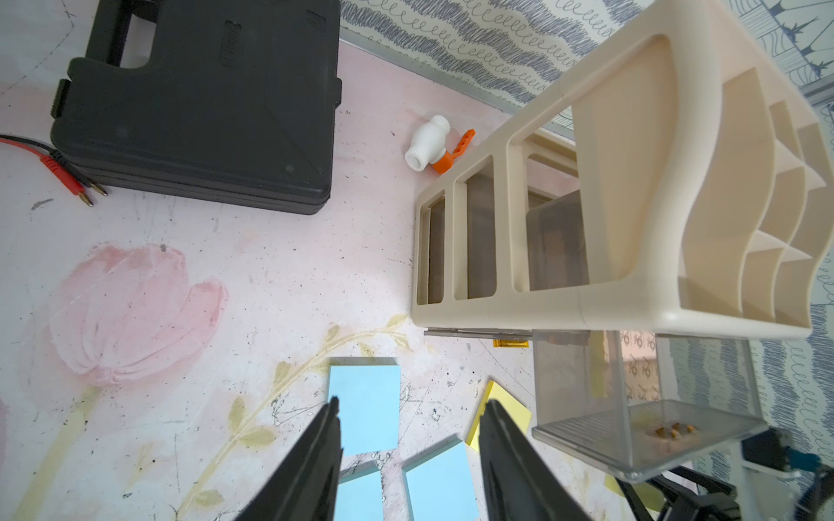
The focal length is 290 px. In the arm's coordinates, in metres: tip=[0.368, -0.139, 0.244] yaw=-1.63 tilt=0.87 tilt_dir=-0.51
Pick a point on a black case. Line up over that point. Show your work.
Black case: pixel (212, 123)
Where the gripper would land: (306, 370)
Offset right in the picture ≈ -0.100 m
Offset up in the picture ≈ 0.180 m
Picture right, in the arm's axes = (cos(yaw), sin(yaw)) = (cos(-1.63), sin(-1.63)) = (-0.059, -0.998)
Picture up, in the arm's axes = (-sin(yaw), cos(yaw)) = (0.998, -0.059)
Move = offset right × picture right + offset up × picture up = -0.100 × (-0.059, -0.998) + 0.180 × (0.998, -0.059) = (0.186, 0.089) m
New position = tip + move = (0.368, -0.139) + (0.186, 0.089) = (0.554, -0.050) m
Distance to move = √(0.186² + 0.089²) = 0.206 m
Lined up before the move (within 0.02 m)? 0.206 ≥ 0.02, so no
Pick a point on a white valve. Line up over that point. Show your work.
White valve: pixel (427, 150)
Where the gripper would land: (306, 370)
Offset right in the picture ≈ 0.118 m
Offset up in the picture ≈ 0.244 m
Picture right, in the arm's axes = (cos(yaw), sin(yaw)) = (cos(-1.63), sin(-1.63)) = (-0.059, -0.998)
Picture up, in the arm's axes = (-sin(yaw), cos(yaw)) = (0.998, -0.059)
Move = offset right × picture right + offset up × picture up = 0.118 × (-0.059, -0.998) + 0.244 × (0.998, -0.059) = (0.237, -0.132) m
New position = tip + move = (0.368, -0.139) + (0.237, -0.132) = (0.605, -0.271) m
Distance to move = √(0.237² + (-0.132)²) = 0.271 m
Lined up before the move (within 0.02 m)? 0.271 ≥ 0.02, so no
